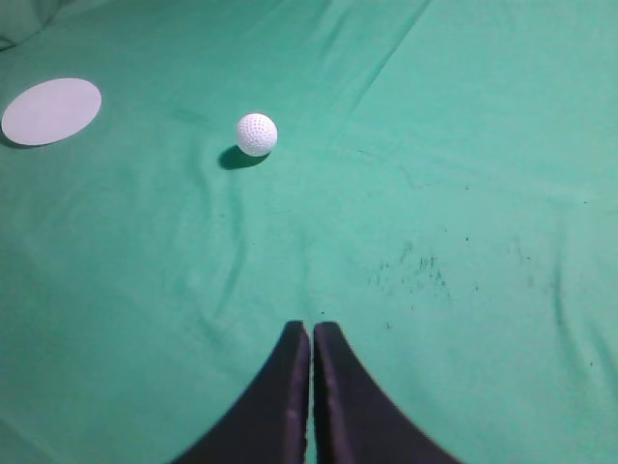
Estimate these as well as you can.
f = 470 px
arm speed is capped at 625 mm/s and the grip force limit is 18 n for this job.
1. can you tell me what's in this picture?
a dimpled white ball and a flat round white object sit on a wrinkled green cloth, with dark gripper fingers at the bottom.
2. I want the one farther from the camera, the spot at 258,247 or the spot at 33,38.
My answer is the spot at 33,38.
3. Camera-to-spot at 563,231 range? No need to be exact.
It's about 14 inches away.
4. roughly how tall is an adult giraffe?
about 4.5 to 5.5 metres
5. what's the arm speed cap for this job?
the arm speed is capped at 625 mm/s.
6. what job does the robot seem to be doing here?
maybe picking up the golf ball
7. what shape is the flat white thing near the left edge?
round, like a disc
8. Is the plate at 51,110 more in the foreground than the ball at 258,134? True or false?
False
